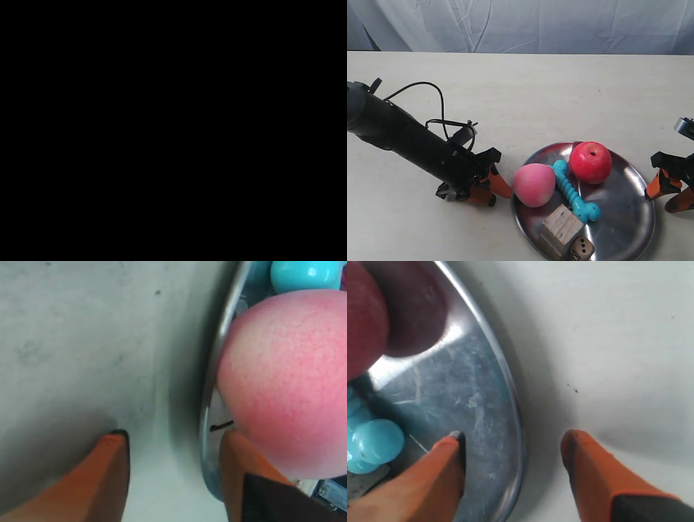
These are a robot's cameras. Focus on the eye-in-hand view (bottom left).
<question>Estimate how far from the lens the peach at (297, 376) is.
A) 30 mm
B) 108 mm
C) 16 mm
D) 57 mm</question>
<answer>B</answer>
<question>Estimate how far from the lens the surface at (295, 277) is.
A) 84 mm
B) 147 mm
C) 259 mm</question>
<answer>B</answer>
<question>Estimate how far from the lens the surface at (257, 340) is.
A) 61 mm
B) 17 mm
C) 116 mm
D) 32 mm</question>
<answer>C</answer>
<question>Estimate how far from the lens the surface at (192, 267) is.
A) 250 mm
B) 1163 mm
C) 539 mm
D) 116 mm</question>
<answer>D</answer>
